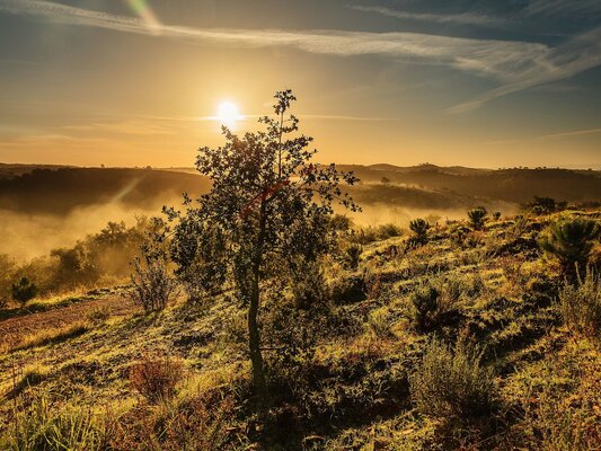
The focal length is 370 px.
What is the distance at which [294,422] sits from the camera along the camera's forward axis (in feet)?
15.9

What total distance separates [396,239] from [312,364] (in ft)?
45.9

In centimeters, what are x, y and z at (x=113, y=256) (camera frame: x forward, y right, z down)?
(3205, -1631, 271)

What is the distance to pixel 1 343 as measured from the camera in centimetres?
1219

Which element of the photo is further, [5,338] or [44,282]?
[44,282]

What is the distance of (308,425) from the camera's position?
4.77 m

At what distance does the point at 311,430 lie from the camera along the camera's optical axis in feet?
15.3

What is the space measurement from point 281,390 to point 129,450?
2369mm

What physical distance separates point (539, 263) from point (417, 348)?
466cm

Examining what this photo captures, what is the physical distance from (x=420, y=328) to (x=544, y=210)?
19638 millimetres

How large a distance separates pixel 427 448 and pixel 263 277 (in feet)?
9.48

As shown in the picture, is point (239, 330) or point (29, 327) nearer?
point (239, 330)

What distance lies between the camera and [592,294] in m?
5.04

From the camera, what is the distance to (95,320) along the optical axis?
13599 millimetres

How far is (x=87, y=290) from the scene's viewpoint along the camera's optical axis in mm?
20855

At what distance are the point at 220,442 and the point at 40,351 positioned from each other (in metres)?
9.70

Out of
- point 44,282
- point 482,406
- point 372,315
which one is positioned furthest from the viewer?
point 44,282

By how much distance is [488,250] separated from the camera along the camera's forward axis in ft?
36.8

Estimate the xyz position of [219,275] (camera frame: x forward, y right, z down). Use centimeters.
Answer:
(499, -110, 68)

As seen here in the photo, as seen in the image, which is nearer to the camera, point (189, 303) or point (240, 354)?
point (240, 354)

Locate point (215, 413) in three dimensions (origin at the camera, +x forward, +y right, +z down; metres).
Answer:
(5.03, -1.16, 2.57)

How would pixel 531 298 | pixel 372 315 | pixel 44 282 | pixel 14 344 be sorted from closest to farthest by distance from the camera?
pixel 531 298, pixel 372 315, pixel 14 344, pixel 44 282

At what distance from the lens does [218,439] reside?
4.35m
